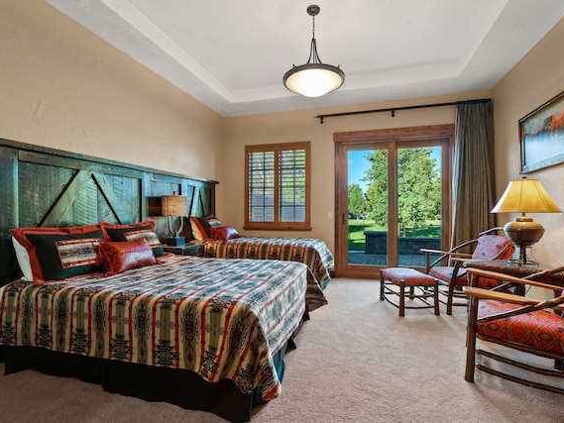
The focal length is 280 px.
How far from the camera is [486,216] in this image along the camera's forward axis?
4.10 meters

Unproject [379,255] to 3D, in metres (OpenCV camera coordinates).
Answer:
(1.75, 0.78, 4.96)

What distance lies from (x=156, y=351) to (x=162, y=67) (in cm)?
354

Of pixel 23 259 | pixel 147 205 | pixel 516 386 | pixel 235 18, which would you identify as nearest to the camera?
pixel 516 386

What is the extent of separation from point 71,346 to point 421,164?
197 inches

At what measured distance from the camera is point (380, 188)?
4.90 metres

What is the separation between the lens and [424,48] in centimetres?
357

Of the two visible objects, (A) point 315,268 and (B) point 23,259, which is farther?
(A) point 315,268

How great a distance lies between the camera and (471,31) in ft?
10.4

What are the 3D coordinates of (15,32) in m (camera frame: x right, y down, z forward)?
(-2.23, -1.51, 2.42)

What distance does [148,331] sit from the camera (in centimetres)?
173

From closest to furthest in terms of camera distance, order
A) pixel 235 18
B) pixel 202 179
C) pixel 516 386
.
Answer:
pixel 516 386 → pixel 235 18 → pixel 202 179

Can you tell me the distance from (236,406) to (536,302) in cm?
194

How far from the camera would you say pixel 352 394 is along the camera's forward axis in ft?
5.94

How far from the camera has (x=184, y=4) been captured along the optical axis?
285cm

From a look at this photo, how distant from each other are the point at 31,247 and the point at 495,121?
5793 mm

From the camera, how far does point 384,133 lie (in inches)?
187

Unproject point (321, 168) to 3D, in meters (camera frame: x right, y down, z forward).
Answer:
(0.74, -0.79, 5.14)

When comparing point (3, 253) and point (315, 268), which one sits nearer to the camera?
point (3, 253)

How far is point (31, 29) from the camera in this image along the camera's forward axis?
99.5 inches

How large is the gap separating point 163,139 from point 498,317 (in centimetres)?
426

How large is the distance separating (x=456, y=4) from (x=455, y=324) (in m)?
3.29

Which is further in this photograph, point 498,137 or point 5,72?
point 498,137
